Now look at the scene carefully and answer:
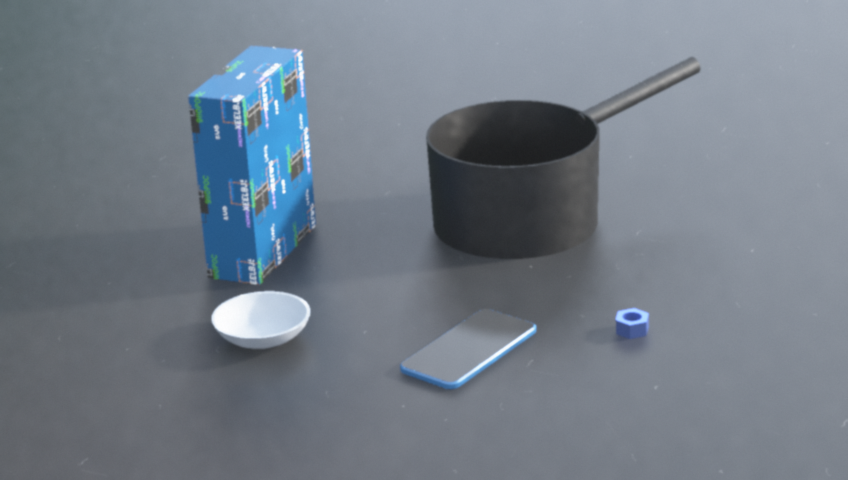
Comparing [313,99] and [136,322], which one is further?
[313,99]

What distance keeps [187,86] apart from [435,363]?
0.904m

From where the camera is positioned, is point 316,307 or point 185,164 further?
point 185,164

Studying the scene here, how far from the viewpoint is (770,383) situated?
1913mm

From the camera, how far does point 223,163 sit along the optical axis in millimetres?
2106

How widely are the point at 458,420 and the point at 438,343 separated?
14.2cm

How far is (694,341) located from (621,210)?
0.328 m

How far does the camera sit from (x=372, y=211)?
2.321 metres

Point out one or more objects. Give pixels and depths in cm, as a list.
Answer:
- bowl [261, 319]: 207.4 cm
- nut [632, 323]: 200.2 cm

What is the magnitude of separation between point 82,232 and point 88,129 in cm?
32.7

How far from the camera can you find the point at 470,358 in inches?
77.57

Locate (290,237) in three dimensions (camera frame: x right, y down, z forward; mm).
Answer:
(-154, -3, 2225)

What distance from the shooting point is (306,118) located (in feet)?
7.313

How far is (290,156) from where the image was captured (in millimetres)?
2199

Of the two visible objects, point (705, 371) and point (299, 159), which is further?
point (299, 159)

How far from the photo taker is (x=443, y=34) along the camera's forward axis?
2.869 meters

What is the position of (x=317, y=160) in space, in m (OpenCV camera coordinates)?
(-0.136, -0.102, 2.467)

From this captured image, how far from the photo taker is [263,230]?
2152 millimetres
